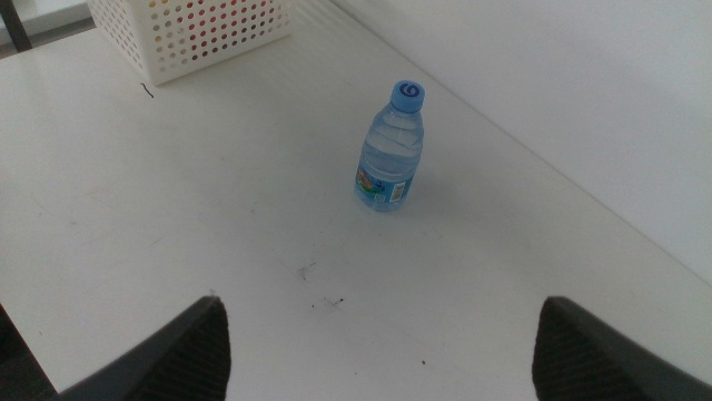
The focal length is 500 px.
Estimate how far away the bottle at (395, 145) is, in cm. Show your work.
True size: about 5.9 cm
Edge pixels: (366, 136), (419, 154)
Size in pixels = sqrt((419 - 366)^2 + (154 - 136)^2) = 56 px
Depth = focal length * true size / size in pixels = 500 * 5.9 / 56 = 52.7 cm
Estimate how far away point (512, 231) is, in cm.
61.1
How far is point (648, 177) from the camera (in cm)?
59.3
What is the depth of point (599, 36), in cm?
55.3
